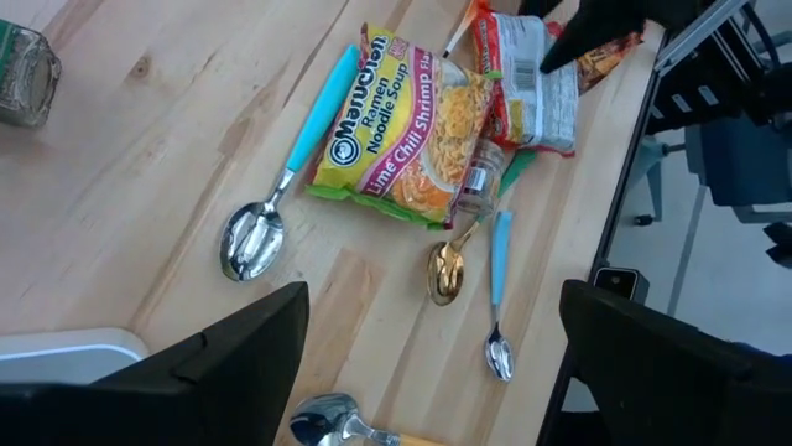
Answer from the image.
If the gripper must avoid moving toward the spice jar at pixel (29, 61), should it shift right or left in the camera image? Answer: Right.
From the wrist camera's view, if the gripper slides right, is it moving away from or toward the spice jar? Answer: Away from.
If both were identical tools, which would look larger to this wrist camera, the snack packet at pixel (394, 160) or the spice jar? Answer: The spice jar.
